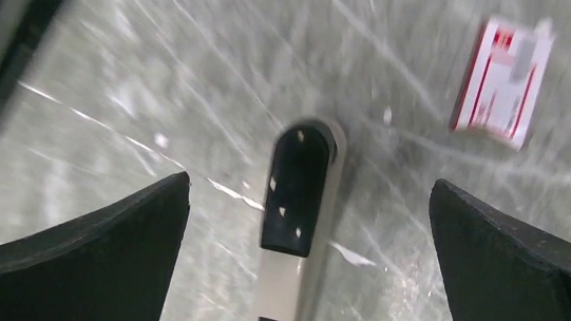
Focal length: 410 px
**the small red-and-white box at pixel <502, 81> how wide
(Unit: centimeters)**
Roughly 4.0 centimeters.

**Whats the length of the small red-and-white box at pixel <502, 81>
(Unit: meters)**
Roughly 0.064 meters.

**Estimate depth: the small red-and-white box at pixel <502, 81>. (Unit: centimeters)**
Roughly 23.4 centimeters.

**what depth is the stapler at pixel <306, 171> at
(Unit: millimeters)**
Roughly 195 millimeters.

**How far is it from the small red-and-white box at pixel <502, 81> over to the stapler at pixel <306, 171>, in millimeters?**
Roughly 126 millimeters.

